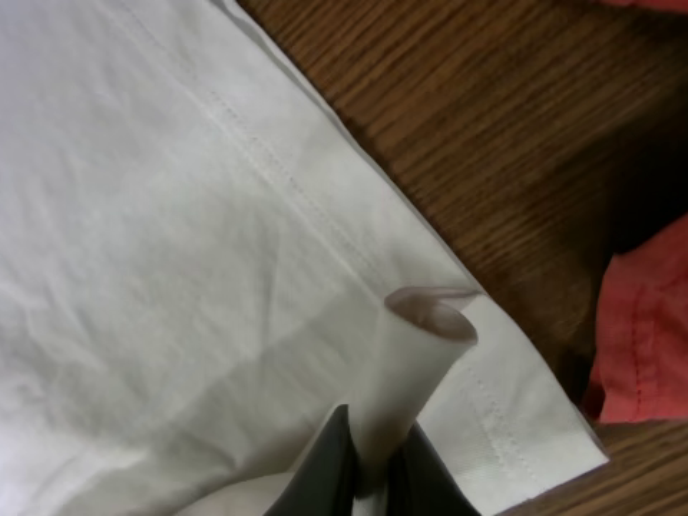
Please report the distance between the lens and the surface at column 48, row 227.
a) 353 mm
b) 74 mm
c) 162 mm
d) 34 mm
c) 162 mm
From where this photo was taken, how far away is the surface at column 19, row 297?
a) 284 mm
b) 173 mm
b) 173 mm
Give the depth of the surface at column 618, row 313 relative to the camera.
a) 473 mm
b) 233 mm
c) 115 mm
c) 115 mm
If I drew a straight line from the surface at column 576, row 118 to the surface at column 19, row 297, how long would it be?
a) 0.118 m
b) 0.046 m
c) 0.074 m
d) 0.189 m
d) 0.189 m
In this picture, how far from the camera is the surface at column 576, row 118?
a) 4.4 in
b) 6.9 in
a) 4.4 in
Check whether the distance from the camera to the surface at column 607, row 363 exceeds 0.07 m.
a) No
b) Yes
b) Yes
